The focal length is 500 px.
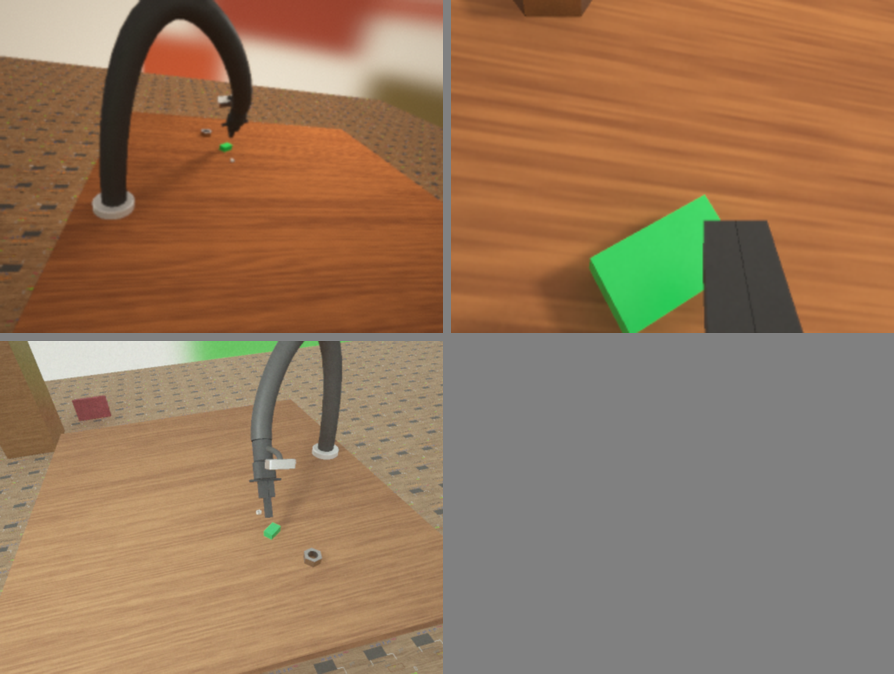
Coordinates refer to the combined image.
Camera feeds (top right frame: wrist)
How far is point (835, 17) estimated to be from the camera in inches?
9.16

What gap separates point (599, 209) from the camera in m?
0.182

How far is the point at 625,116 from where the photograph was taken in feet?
0.642

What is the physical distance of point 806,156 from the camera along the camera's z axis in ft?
0.667

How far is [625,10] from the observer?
213mm

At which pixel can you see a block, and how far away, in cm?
(654, 267), 16.0 cm

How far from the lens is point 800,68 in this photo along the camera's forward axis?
0.717ft

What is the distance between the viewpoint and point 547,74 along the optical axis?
196 millimetres
